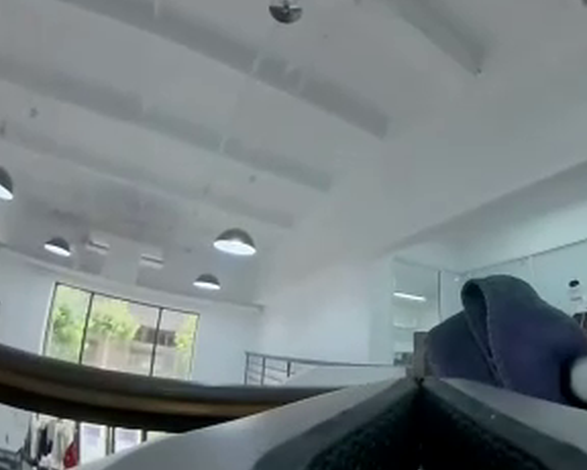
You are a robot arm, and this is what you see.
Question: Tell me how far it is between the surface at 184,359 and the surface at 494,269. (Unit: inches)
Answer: Roughly 247.8 in.

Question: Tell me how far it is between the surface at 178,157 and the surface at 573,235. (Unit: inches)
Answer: Roughly 249.6 in.

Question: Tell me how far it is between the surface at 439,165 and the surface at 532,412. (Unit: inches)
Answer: Roughly 143.3 in.

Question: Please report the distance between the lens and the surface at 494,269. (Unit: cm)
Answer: Roughly 453.9 cm.

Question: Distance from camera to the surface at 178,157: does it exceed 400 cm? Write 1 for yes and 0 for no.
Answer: 1

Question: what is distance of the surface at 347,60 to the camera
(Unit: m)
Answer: Roughly 3.386 m.

